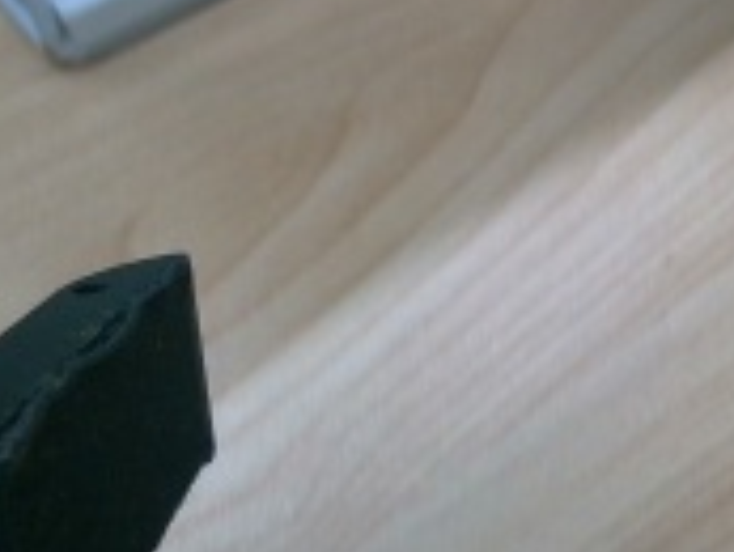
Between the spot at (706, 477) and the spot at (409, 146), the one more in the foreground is the spot at (706, 477).
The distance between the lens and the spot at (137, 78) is 8.6 in.
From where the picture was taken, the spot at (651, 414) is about 6.2 in away.
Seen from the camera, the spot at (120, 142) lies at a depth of 8.2 in.
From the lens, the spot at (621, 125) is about 7.5 in away.
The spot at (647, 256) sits 6.8 in from the camera.
